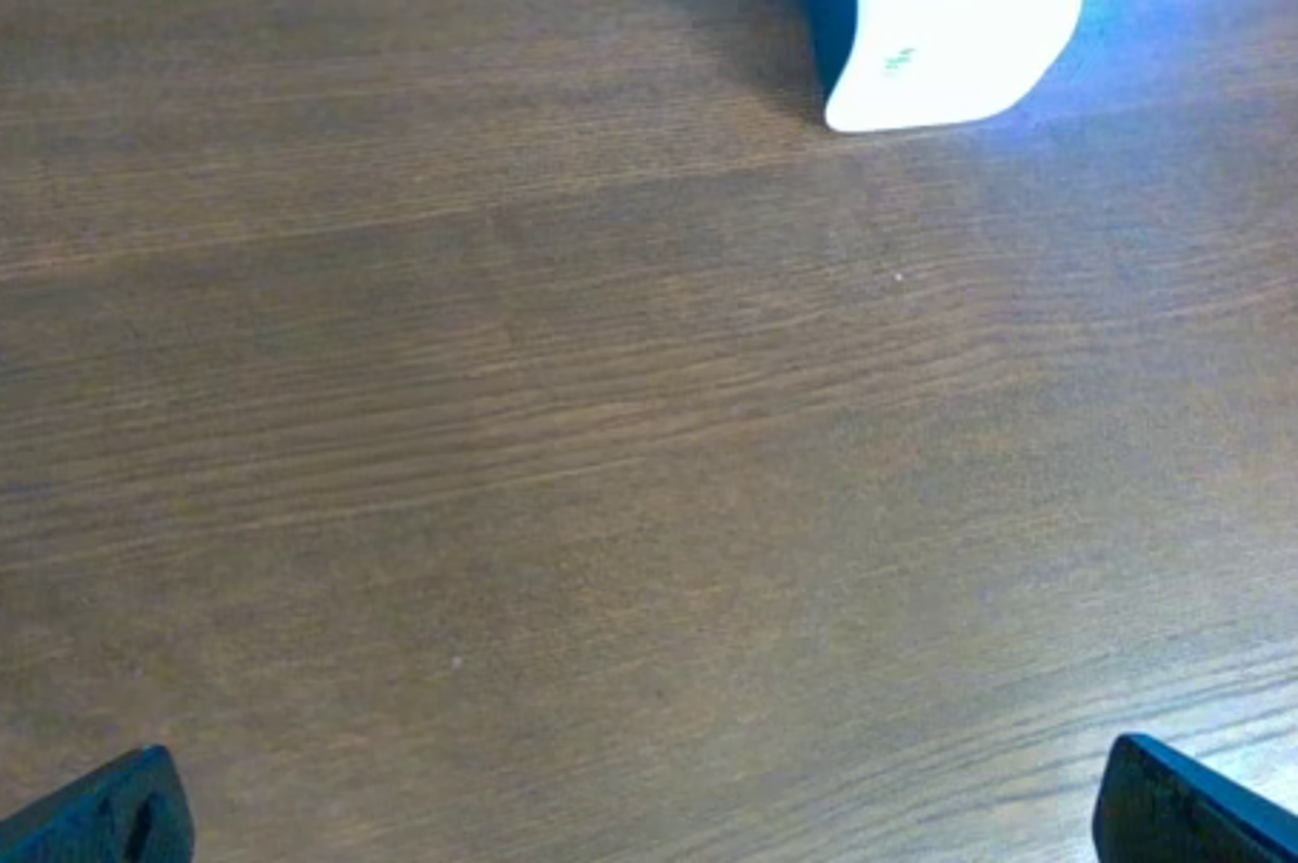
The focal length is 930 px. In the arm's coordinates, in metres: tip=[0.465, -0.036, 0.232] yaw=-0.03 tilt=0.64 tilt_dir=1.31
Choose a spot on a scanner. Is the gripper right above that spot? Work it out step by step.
Scanner: pixel (947, 21)
Where the gripper would land: (529, 666)
Gap right in the image ~ 0.137 m
Gap up in the image ~ 0.228 m
Image right, in the arm's axes = (cos(yaw), sin(yaw)) = (cos(-0.03), sin(-0.03)) = (1.000, -0.030)
Image up, in the arm's axes = (-sin(yaw), cos(yaw)) = (0.030, 1.000)
Move = gap right * image right + gap up * image up = 0.137 * (1.000, -0.030) + 0.228 * (0.030, 1.000) = (0.144, 0.224) m
Goal = tip + move = (0.465, -0.036) + (0.144, 0.224) = (0.609, 0.188) m
Length of the move = sqrt(0.144**2 + 0.224**2) = 0.266 m
Lined up (within 0.02 m)? 0.266 >= 0.02, so no
